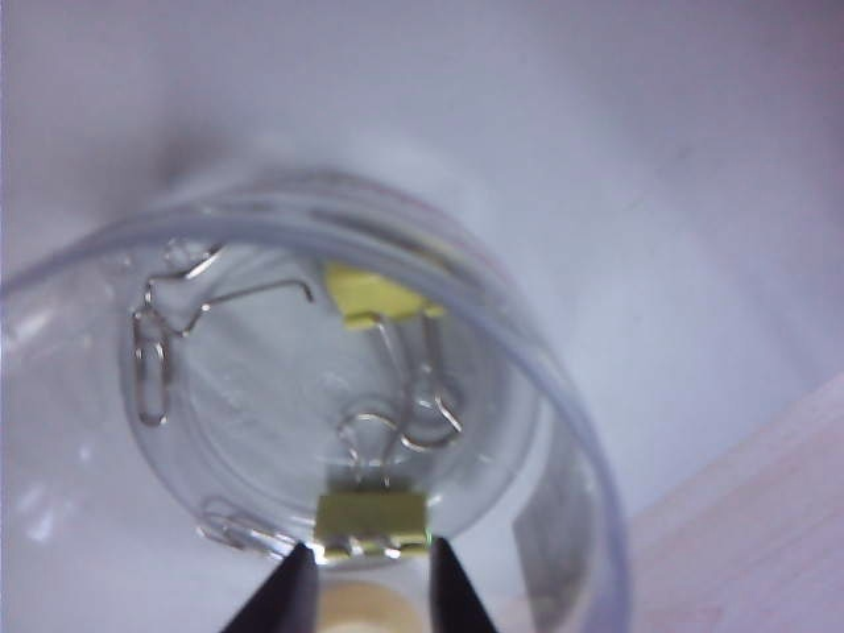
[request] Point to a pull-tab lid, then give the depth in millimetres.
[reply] I can't tell, because I don't see any pull-tab lid.
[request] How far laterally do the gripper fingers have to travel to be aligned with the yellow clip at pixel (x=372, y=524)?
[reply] Left by 5 millimeters
